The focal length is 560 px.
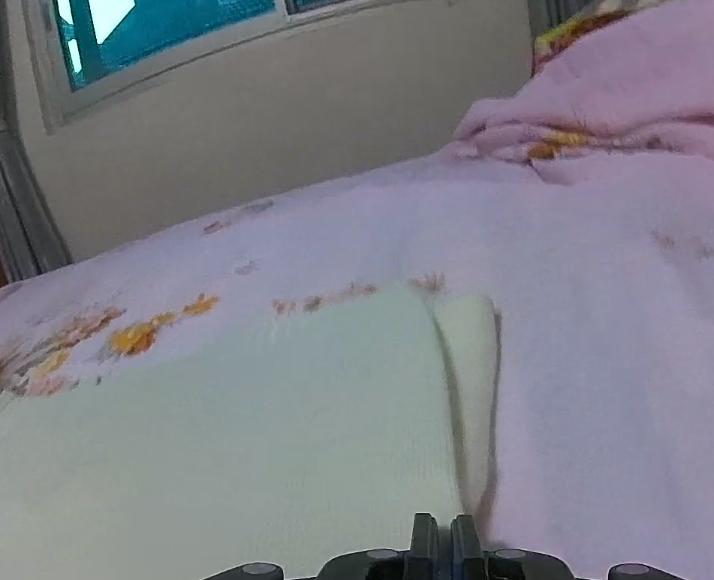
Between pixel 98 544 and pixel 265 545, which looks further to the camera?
pixel 98 544

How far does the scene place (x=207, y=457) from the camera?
240 millimetres

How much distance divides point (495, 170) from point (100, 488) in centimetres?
57.7

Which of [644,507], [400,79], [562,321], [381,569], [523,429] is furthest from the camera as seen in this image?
[400,79]

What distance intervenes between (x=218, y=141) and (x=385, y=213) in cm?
124.9

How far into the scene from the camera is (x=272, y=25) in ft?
5.19

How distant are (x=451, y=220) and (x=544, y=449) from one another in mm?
330

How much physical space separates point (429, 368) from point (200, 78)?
1.63 meters

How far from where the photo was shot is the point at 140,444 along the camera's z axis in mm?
266

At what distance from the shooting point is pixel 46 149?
1.71 meters

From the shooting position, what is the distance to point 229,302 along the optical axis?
1.509 feet

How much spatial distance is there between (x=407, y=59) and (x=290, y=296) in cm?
134.3

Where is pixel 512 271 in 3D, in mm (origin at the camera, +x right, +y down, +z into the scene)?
(99, -13, 348)

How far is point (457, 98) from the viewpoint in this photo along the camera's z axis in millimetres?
1578

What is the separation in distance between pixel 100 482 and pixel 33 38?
1985 millimetres

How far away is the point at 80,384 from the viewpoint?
39.8 cm

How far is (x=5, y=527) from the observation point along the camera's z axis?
23.3 cm

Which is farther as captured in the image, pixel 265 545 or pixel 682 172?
pixel 682 172

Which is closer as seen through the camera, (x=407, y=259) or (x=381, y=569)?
(x=381, y=569)

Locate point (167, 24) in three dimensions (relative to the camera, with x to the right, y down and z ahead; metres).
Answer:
(-0.653, -0.896, 1.632)

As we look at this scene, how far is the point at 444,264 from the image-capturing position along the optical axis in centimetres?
39.3

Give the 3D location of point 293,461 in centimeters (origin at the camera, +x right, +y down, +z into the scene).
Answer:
(-2.7, 6.8, 21.9)

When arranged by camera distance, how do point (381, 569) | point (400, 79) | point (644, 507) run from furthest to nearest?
1. point (400, 79)
2. point (644, 507)
3. point (381, 569)
